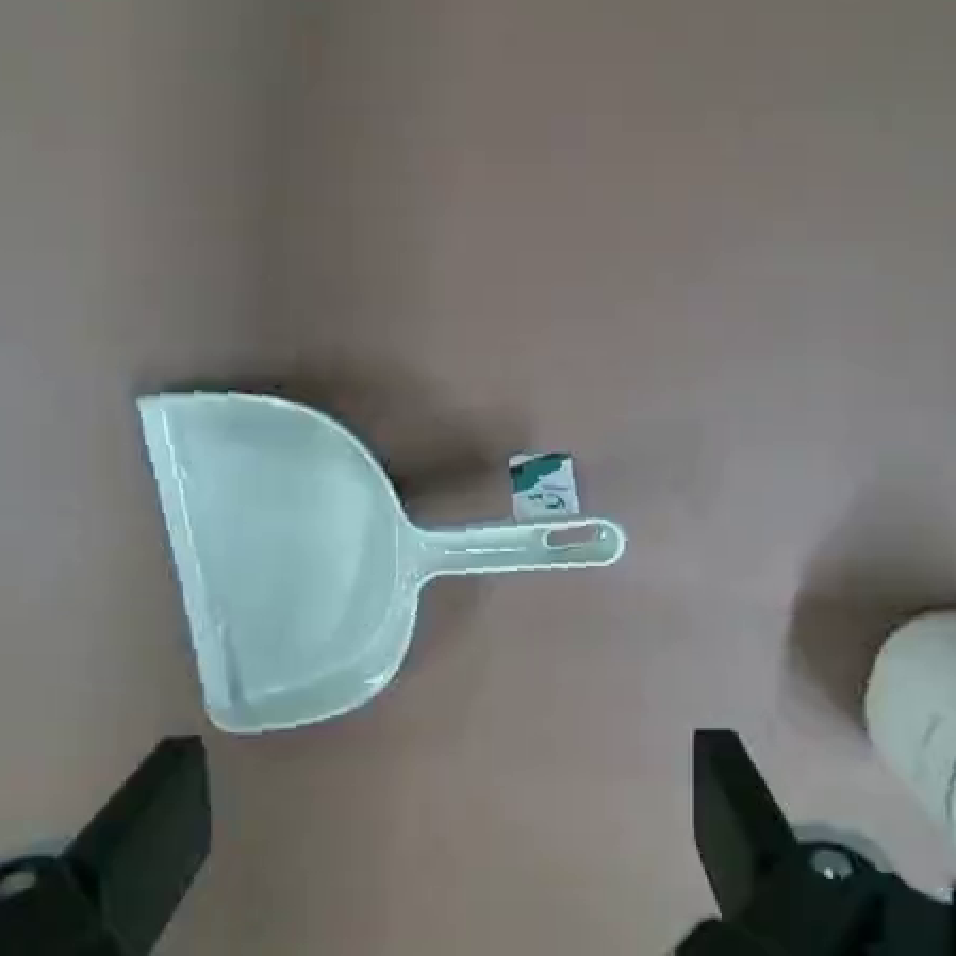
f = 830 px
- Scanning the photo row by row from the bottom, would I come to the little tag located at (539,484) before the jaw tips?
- no
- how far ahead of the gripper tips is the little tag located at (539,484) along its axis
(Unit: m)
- 0.389 m
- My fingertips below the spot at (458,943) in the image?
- no
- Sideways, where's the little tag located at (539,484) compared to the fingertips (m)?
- 0.031 m to the right
